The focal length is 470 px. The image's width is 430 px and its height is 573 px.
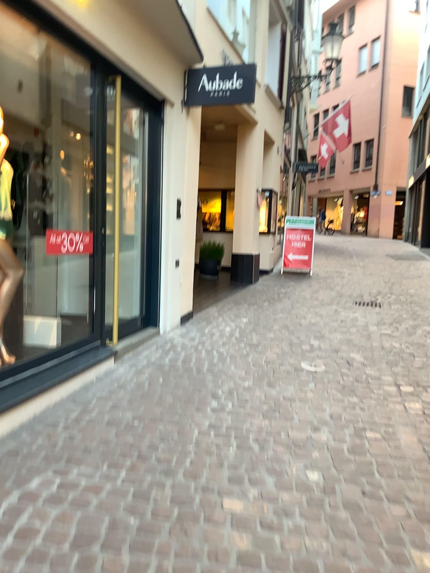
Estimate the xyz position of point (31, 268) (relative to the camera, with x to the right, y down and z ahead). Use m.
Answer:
(-1.36, -0.09, 3.52)

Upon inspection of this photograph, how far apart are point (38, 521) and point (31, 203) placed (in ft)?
7.29

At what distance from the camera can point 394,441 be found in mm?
2758

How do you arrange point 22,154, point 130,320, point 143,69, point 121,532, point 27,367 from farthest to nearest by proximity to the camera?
point 130,320
point 143,69
point 22,154
point 27,367
point 121,532

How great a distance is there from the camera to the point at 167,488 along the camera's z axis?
85.2 inches

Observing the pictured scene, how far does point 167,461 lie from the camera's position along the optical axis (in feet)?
7.83

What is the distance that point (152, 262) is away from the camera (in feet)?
15.6

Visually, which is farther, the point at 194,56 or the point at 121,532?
the point at 194,56

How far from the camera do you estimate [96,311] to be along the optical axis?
3.80 m

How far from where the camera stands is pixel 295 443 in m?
2.64

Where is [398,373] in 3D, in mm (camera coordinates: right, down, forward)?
(1533, 778, 3932)

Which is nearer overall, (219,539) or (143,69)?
(219,539)

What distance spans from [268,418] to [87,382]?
50.4 inches

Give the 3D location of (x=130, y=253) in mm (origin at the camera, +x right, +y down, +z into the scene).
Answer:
(-795, -258, 4469)

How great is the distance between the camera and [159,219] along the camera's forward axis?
4.78 metres

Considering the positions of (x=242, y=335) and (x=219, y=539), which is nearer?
(x=219, y=539)

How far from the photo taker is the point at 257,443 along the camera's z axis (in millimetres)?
2621

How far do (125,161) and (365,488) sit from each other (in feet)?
9.98

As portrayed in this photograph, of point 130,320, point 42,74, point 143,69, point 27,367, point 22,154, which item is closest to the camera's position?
point 27,367

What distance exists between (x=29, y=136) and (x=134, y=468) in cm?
243

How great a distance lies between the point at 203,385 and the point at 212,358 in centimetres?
64

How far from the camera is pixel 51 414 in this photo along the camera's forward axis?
2.79 m

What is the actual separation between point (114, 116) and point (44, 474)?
271cm
